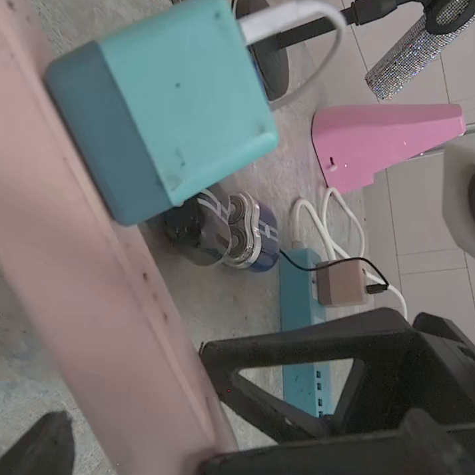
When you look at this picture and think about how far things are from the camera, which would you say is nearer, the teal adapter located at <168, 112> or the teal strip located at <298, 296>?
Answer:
the teal adapter
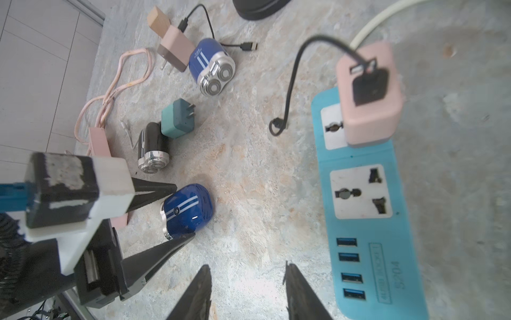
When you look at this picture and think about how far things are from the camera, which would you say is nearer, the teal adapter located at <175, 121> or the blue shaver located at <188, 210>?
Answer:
the blue shaver
